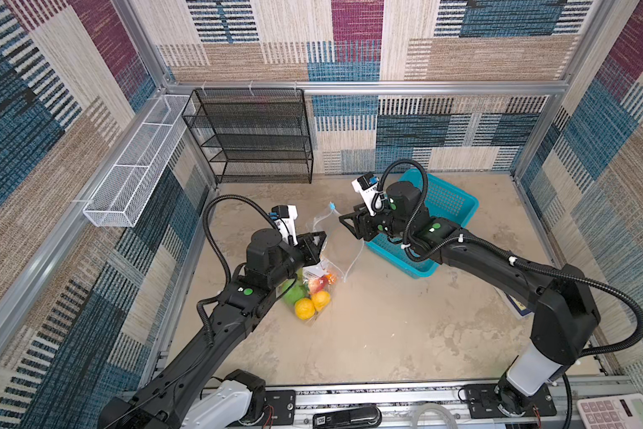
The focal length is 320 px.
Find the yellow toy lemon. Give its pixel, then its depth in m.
(321, 299), 0.877 m
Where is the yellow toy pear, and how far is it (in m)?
(305, 307), 0.853 m
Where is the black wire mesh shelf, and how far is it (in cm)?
(251, 135), 112.4 cm
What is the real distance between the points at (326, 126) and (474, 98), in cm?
49.4
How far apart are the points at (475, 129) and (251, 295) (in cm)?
93.1
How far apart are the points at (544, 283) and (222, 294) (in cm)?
52.3
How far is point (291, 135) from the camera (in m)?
1.132
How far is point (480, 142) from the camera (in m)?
1.166
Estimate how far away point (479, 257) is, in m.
0.541
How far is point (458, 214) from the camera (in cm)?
107.4
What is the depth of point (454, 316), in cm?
88.8
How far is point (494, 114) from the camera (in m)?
1.073
